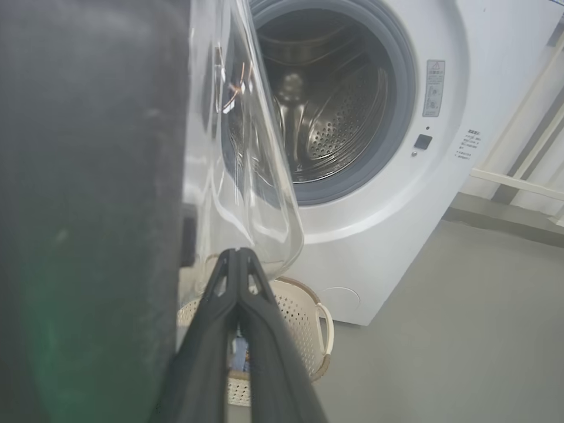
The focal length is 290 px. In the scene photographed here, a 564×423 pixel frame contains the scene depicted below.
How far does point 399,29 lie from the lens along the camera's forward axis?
0.407 meters

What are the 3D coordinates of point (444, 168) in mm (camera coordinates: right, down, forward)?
(257, -69, 505)

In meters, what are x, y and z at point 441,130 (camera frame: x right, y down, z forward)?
(0.243, -0.126, 0.485)

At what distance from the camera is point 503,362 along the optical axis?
2.516ft

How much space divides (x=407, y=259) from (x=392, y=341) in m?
0.243

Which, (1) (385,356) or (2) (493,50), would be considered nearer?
(2) (493,50)

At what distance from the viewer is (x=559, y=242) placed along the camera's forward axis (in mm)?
1381

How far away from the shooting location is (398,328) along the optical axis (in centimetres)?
76.7

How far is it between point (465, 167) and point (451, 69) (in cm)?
15.5

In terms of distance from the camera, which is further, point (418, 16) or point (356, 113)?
point (356, 113)

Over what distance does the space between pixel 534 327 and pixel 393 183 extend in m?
0.741

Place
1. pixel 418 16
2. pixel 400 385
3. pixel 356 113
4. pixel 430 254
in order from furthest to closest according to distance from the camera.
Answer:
pixel 430 254, pixel 400 385, pixel 356 113, pixel 418 16

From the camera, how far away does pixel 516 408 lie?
665mm

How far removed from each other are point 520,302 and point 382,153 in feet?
2.744

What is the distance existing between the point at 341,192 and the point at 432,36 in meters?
0.259

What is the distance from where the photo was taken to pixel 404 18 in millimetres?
399

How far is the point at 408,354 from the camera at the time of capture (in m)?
0.708

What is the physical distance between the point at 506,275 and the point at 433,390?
664 millimetres

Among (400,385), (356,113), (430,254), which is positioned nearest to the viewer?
(356,113)

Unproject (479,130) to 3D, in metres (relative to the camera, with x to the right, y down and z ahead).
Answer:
(0.291, -0.121, 0.471)

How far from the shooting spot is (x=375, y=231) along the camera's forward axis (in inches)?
22.50

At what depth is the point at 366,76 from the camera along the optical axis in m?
0.456
